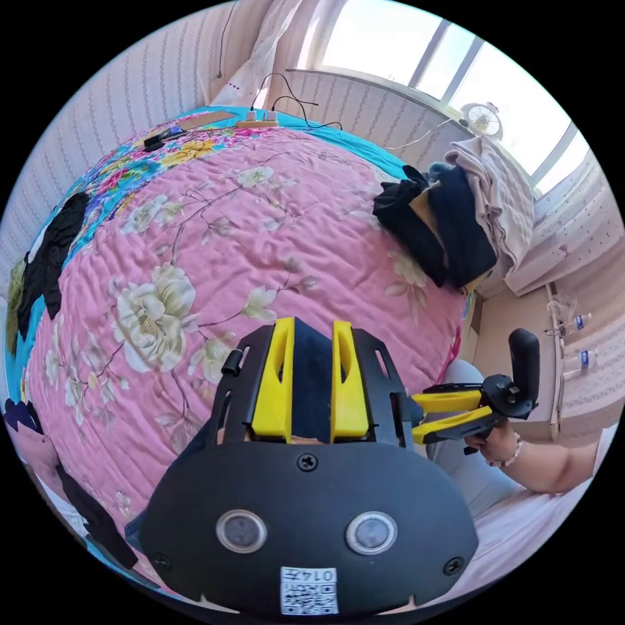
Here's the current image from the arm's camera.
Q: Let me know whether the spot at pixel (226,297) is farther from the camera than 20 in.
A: No.
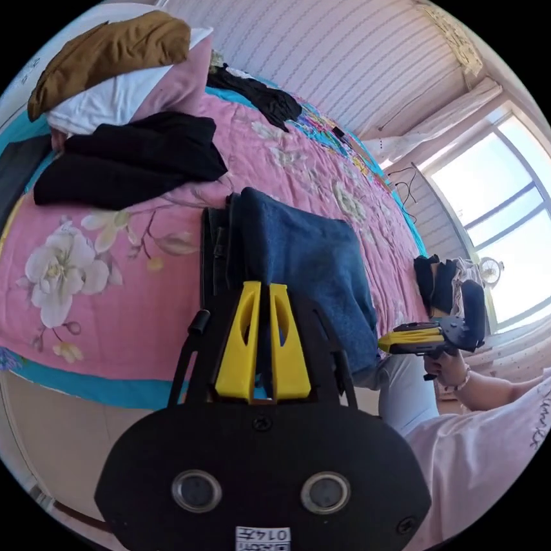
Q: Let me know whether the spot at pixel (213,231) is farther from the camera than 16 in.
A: No.
